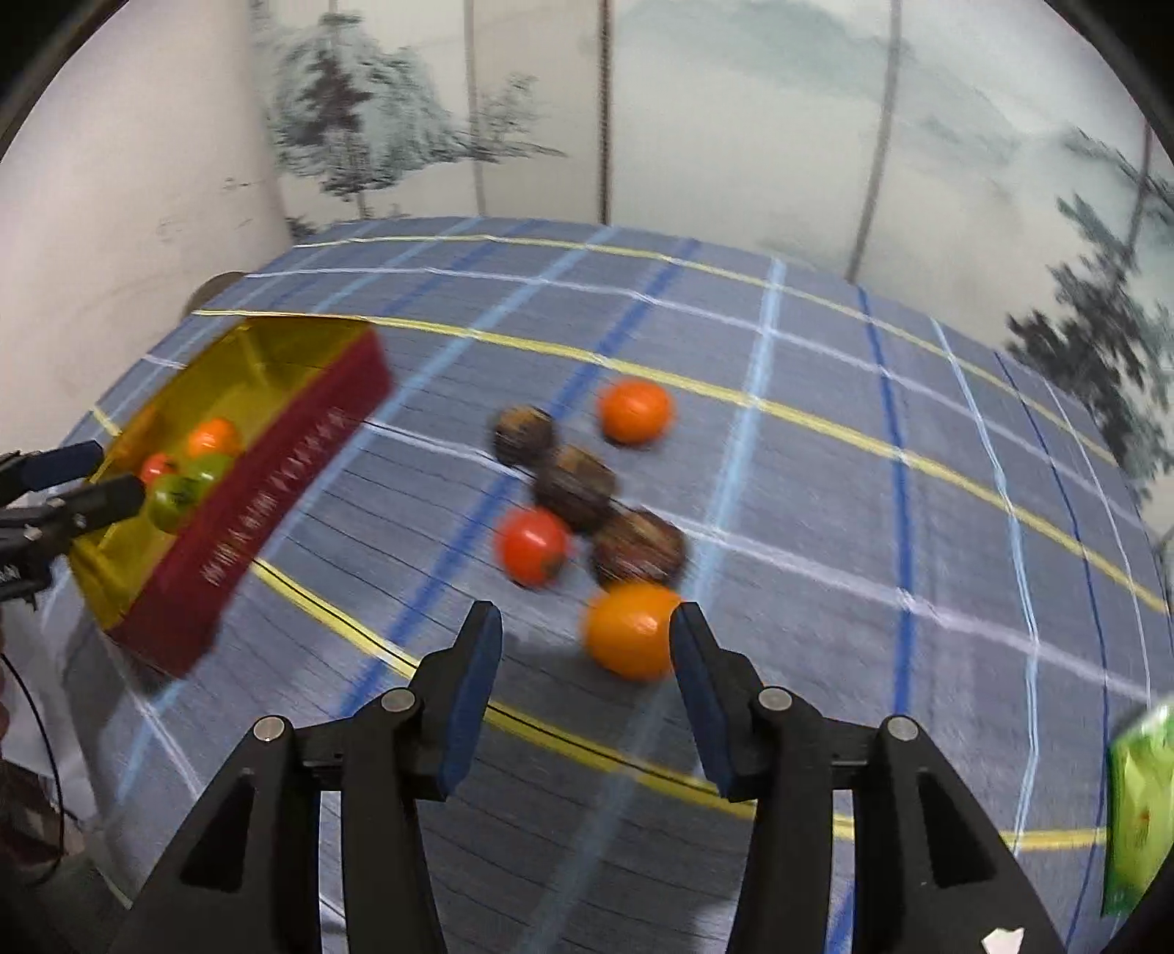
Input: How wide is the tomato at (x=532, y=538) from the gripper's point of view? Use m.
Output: Maybe 0.029 m.
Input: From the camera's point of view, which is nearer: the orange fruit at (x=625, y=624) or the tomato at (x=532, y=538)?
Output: The orange fruit sits closer.
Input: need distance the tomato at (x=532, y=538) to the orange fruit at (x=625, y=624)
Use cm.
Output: I'd say 4.9 cm.
